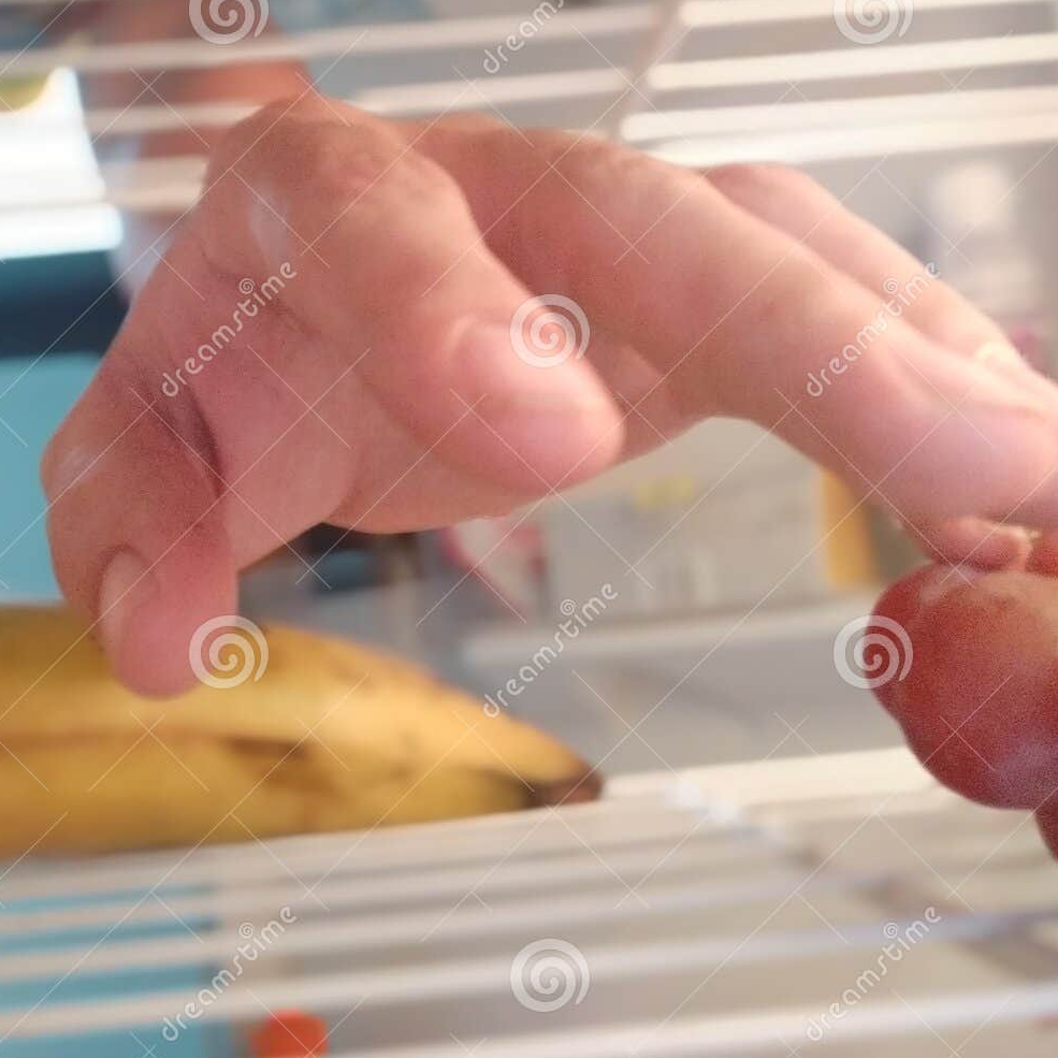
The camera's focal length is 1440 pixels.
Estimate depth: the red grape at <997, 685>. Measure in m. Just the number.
0.140
